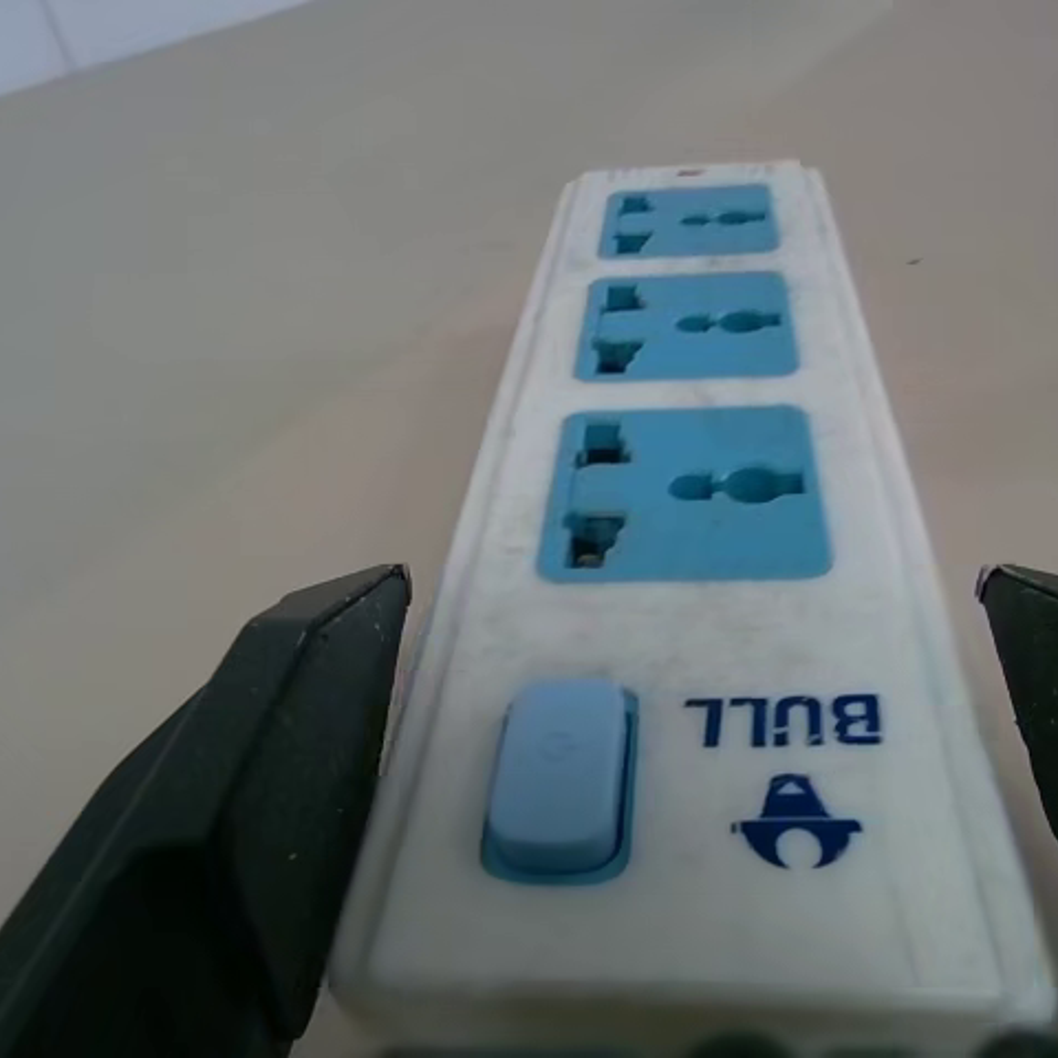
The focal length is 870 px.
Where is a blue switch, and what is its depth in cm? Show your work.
Pixel: (558, 799)
Edges: (553, 882), (566, 679)
Span in pixels = √((566 - 553)² + (882 - 679)²) = 203 px
Real span ≈ 1.8 cm
Distance from the camera = focal length × real span / span in pixels = 870 × 1.8 / 203 = 7.7 cm
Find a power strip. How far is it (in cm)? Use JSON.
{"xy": [686, 805], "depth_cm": 7.4}
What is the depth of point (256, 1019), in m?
0.07
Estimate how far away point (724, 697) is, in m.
0.08
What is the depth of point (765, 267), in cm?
14.7
